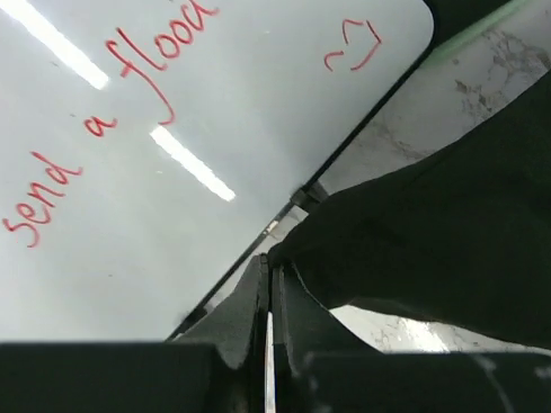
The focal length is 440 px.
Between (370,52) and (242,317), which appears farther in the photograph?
(370,52)

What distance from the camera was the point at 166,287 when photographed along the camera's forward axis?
1.147 ft

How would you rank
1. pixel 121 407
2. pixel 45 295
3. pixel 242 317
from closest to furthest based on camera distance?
pixel 121 407, pixel 242 317, pixel 45 295

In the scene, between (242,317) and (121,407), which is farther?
(242,317)

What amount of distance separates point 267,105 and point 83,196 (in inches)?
5.59

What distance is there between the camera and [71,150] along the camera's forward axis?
0.956ft

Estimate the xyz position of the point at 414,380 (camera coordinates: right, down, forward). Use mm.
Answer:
(10, 13, 32)

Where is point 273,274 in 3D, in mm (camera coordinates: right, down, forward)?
(-1, 19, 121)

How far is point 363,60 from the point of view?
0.297 metres

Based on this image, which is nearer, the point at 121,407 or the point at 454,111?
the point at 121,407

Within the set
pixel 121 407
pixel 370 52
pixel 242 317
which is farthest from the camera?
pixel 370 52

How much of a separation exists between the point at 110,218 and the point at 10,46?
125 millimetres

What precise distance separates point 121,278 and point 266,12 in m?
0.219

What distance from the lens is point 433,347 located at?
33.4cm

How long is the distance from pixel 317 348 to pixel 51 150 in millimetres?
272

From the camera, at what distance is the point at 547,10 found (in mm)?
301

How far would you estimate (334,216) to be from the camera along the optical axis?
0.671ft

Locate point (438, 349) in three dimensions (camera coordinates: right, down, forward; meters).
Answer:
(0.124, 0.109, 0.333)

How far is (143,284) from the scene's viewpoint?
0.345m

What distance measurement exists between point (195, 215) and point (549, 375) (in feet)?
0.999

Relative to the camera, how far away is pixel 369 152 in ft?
1.125

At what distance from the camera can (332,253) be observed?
8.46 inches

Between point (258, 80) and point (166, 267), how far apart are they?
15.8 centimetres
